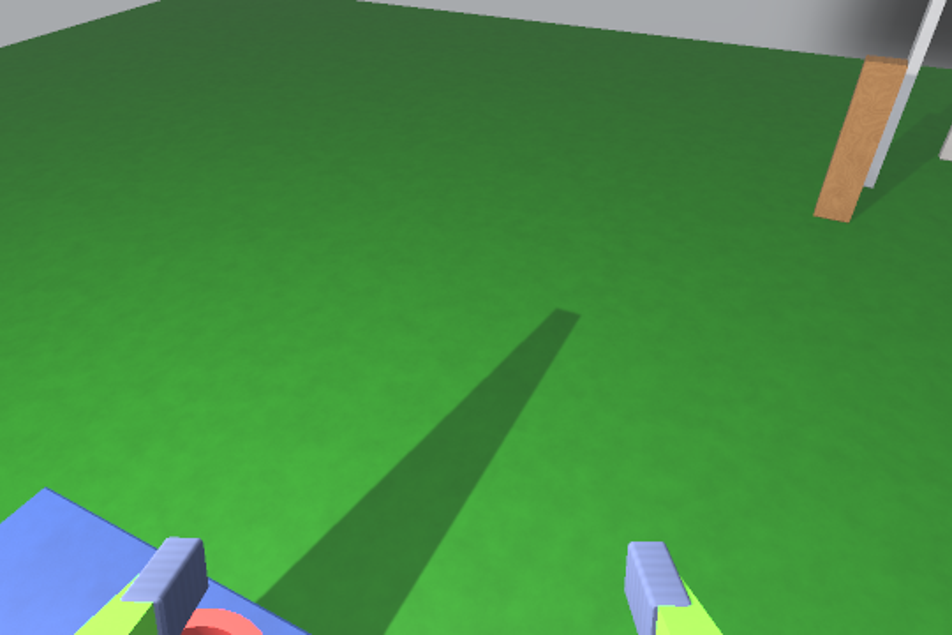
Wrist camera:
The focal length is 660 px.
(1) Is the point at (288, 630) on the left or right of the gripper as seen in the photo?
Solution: Left!
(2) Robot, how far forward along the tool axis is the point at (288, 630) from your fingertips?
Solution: About 24.6 centimeters along the axis.
